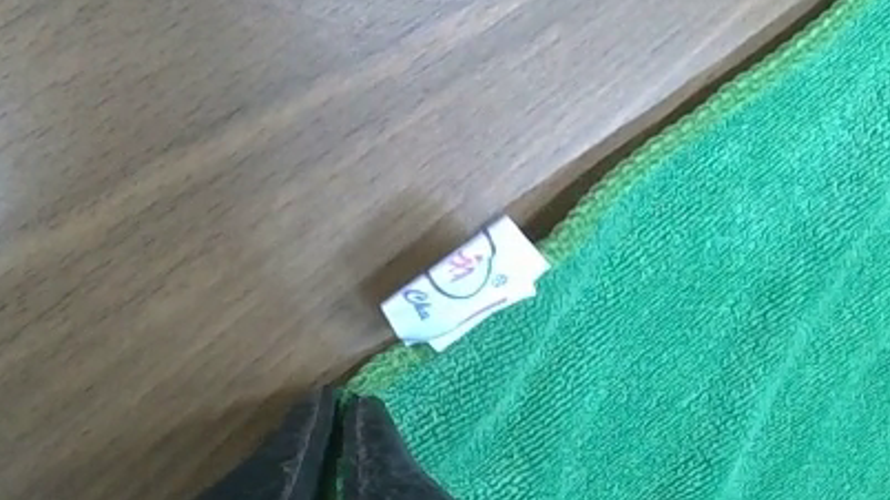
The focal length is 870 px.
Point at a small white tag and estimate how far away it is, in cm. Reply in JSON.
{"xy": [492, 273], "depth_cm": 14.7}
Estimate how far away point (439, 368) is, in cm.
15.6
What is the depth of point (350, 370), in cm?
15.3
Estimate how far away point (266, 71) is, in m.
0.137
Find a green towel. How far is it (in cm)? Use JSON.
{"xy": [798, 332], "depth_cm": 18.0}
